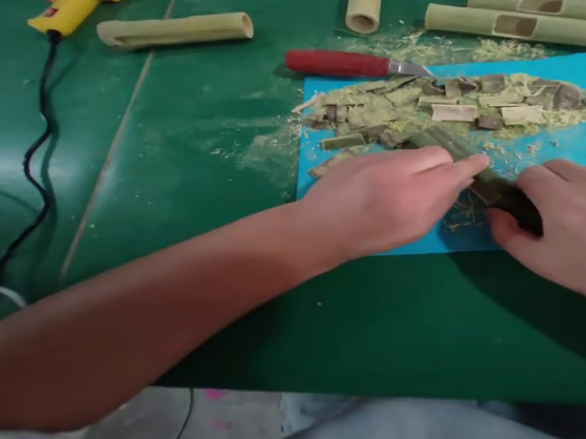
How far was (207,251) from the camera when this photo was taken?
0.803 feet

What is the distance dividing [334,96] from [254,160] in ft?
0.33

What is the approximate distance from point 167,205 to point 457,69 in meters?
0.29

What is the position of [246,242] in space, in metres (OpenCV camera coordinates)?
(-0.024, 0.017, 0.234)

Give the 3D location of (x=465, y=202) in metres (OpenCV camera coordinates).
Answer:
(0.123, -0.012, 0.231)

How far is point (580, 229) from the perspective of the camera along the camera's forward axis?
0.448 ft

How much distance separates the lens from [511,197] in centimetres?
19.5

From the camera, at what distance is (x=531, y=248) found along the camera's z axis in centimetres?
17.3

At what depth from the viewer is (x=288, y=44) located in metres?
0.32

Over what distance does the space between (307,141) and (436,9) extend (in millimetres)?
192

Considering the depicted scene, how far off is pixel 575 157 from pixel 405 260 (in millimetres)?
166

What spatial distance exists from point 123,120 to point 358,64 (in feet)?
0.75

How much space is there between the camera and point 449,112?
24.0 cm

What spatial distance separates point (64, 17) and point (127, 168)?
0.805 feet

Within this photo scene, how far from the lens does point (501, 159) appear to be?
22.5 cm

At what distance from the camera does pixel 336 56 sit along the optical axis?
26.8 centimetres

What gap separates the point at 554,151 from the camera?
210 mm

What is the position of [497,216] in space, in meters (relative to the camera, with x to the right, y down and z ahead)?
(0.127, 0.002, 0.197)
